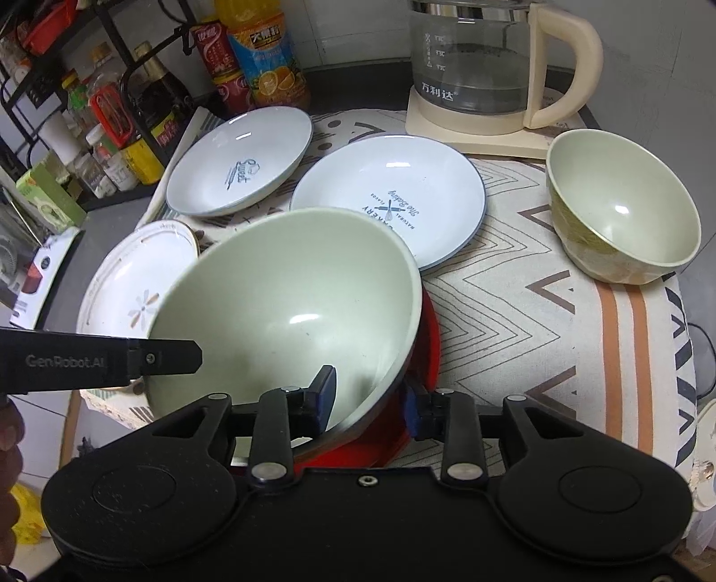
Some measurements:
What is the true 3D distance from pixel [324, 131] to pixel [602, 153]? ~0.326 m
Which would the camera see as farther away: pixel [532, 122] or pixel [324, 131]? pixel [324, 131]
Is pixel [207, 100] further away from the camera than pixel [380, 279]? Yes or no? yes
Please report the distance between the lens and pixel [253, 546]. ~0.038 m
the depth at pixel [602, 153]? ~0.230 m
What's the 3D distance pixel [532, 122] to pixel [207, 100]? ~0.457 m
In the actual world, pixel [380, 279] is how far from pixel [253, 546]? ~0.139 m
